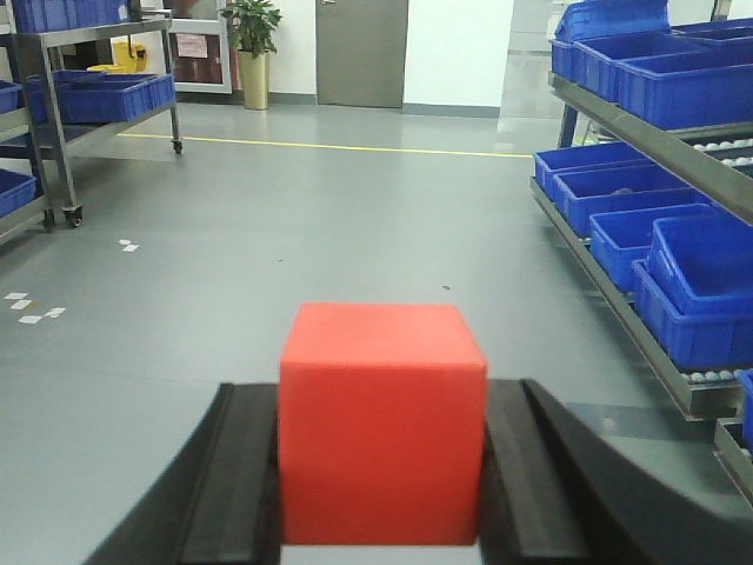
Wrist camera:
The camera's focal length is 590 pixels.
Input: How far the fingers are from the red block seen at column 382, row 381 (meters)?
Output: 0.029
